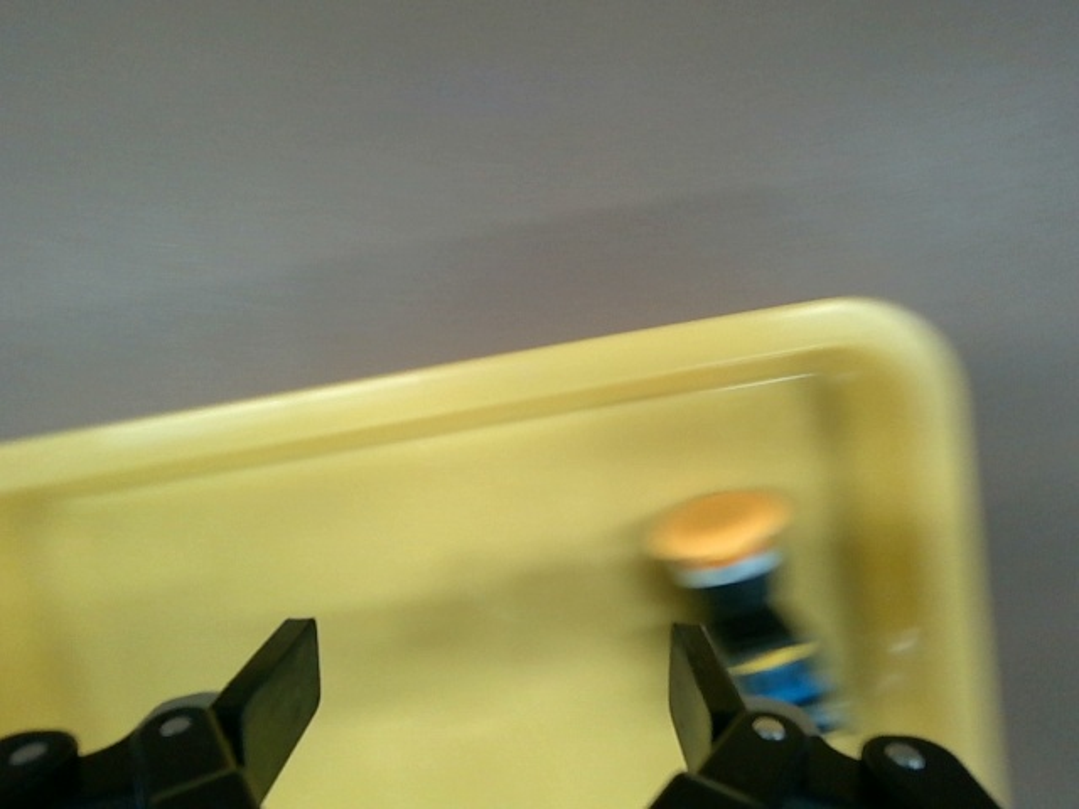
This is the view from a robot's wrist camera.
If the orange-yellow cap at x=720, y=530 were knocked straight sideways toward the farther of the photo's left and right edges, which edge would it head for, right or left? left
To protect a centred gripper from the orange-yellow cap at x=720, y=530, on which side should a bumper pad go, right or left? right
